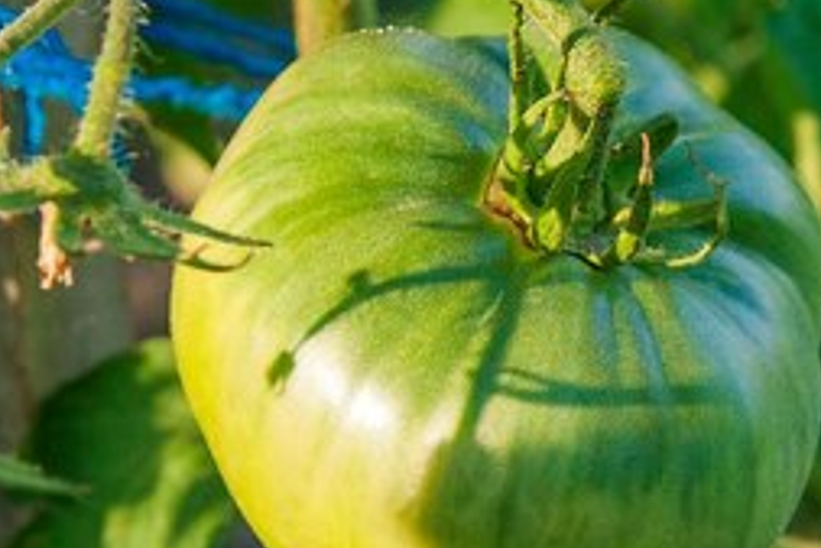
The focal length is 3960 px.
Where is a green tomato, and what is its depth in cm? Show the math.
Pixel: (498, 364)
Opposite edges: (212, 183), (770, 546)
Apparent size = sqrt((770 - 212)^2 + (546 - 183)^2) = 666 px
Physical size: about 7.8 cm
Depth = focal length * physical size / apparent size = 3960 * 7.8 / 666 = 46.4 cm
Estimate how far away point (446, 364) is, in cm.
46.0
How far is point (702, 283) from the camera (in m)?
0.47
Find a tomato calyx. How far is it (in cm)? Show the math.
Pixel: (588, 163)
Opposite edges: (511, 30), (676, 267)
Apparent size = sqrt((676 - 511)^2 + (267 - 30)^2) = 289 px
Physical size: about 3.4 cm
Depth = focal length * physical size / apparent size = 3960 * 3.4 / 289 = 46.6 cm
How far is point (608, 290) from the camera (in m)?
0.47
